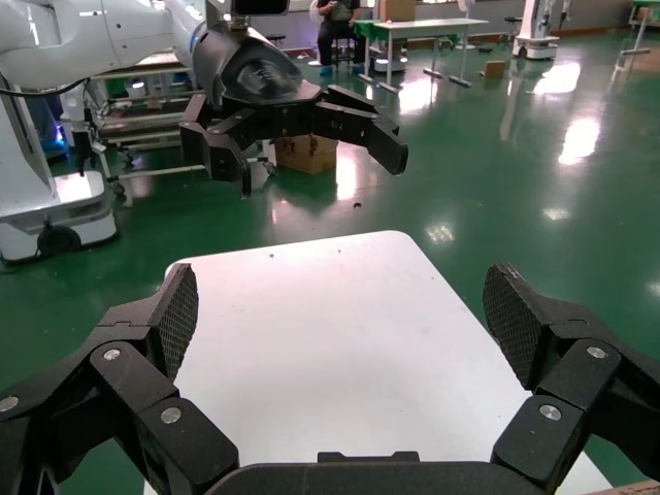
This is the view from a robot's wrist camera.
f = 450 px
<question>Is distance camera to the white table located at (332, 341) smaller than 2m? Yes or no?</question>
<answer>yes</answer>
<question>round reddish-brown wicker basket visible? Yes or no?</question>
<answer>no</answer>
